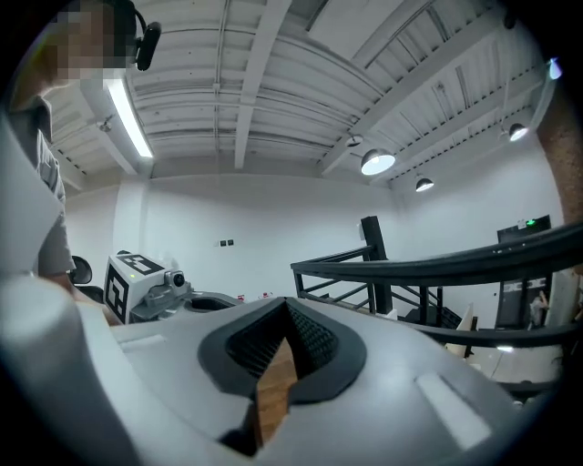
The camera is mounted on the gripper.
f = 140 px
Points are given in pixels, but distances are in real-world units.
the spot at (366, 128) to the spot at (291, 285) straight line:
302 cm.
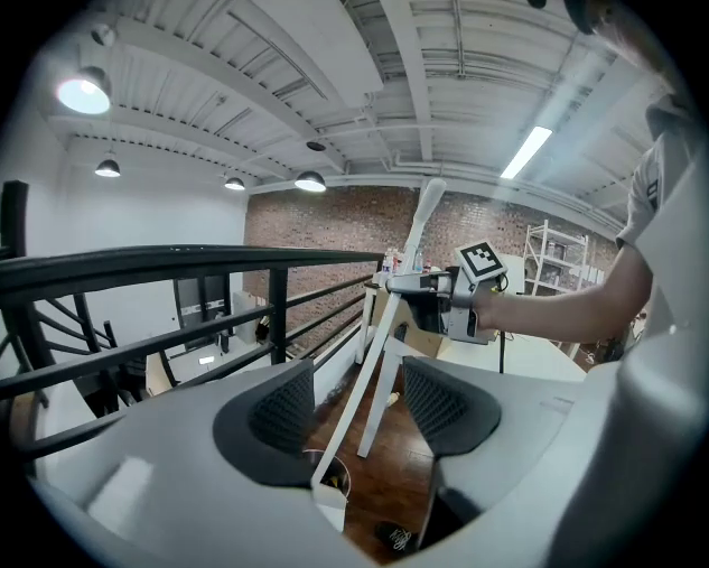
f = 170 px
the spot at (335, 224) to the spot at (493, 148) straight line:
351 cm.
